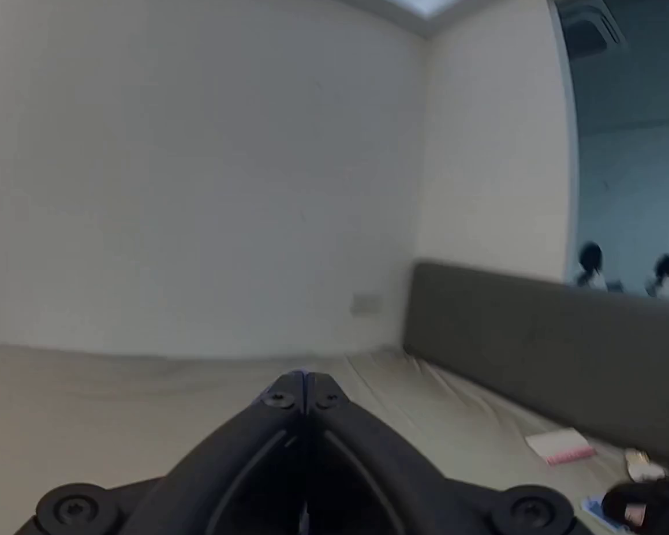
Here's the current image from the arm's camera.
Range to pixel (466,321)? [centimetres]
about 138.0 centimetres

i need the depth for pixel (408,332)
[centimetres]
about 170.1 centimetres

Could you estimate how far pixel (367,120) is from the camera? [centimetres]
about 152.3 centimetres

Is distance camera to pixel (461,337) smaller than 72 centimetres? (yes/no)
no

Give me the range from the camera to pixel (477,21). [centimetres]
about 130.1 centimetres

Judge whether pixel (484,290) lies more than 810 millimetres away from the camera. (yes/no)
yes

